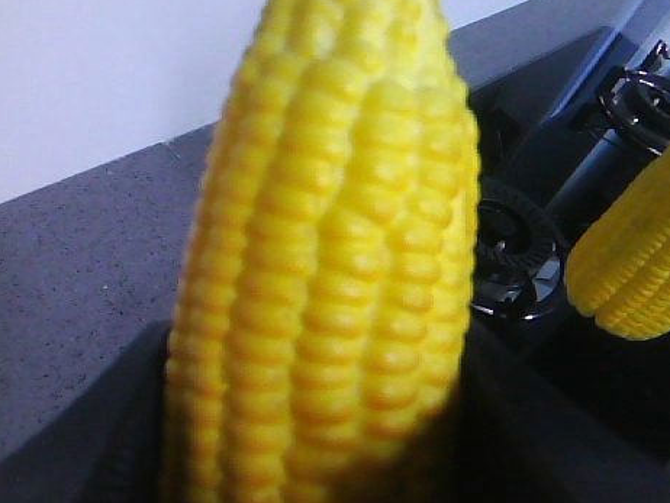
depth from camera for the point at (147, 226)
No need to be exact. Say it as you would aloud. Six hundred seventeen millimetres
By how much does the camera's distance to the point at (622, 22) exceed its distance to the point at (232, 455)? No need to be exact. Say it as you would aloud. One thousand forty-eight millimetres
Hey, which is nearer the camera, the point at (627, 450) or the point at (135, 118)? The point at (627, 450)
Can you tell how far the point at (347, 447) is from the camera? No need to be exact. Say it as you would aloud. Eighty millimetres
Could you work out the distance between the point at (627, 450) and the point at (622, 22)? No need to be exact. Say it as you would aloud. One thousand one hundred eighty-nine millimetres
